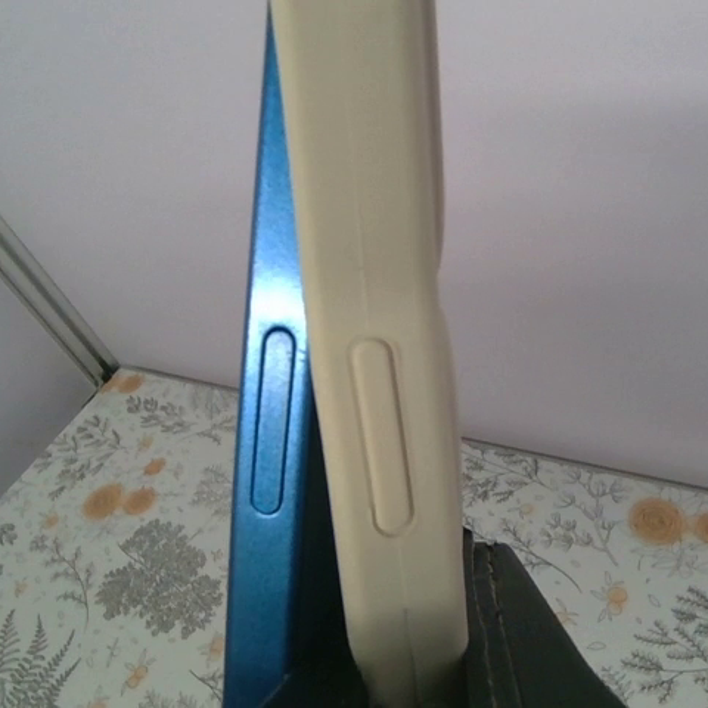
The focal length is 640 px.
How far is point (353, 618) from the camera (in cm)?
6.0
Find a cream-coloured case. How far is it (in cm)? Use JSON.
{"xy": [356, 44], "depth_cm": 4.9}
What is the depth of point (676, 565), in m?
0.440
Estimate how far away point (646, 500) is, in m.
0.480
